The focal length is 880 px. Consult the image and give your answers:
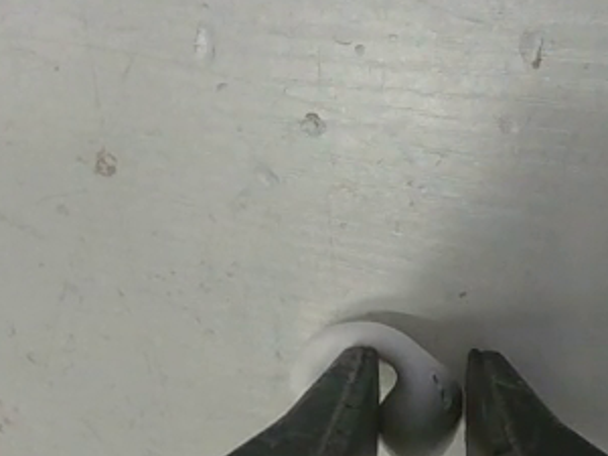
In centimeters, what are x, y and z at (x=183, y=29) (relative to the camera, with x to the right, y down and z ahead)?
(-1.9, -3.2, 14.7)

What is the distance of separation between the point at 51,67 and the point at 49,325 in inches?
2.23

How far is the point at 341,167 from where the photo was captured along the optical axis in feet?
0.472

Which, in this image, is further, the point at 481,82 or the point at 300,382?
the point at 300,382

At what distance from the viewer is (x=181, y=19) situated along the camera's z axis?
0.146m

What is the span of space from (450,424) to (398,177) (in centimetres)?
4.6

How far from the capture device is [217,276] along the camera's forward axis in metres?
0.165

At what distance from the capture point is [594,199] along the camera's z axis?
0.127 metres

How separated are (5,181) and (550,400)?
110 millimetres

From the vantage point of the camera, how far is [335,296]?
155 millimetres

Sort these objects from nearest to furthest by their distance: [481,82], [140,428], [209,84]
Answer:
1. [481,82]
2. [209,84]
3. [140,428]

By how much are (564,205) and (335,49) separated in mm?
42

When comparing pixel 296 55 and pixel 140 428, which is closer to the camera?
pixel 296 55

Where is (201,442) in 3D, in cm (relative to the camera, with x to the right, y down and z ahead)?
(-2.0, 4.5, 18.6)

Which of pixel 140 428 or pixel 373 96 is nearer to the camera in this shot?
pixel 373 96

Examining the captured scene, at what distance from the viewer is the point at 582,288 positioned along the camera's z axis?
0.438ft

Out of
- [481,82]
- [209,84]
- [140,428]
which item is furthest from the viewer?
[140,428]

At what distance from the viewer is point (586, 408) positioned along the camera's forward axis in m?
0.142

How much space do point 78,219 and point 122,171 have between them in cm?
1.7

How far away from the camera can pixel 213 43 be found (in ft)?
0.477

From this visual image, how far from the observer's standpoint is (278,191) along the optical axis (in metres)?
0.151

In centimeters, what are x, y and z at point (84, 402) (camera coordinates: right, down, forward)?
(-4.6, 3.8, 19.6)
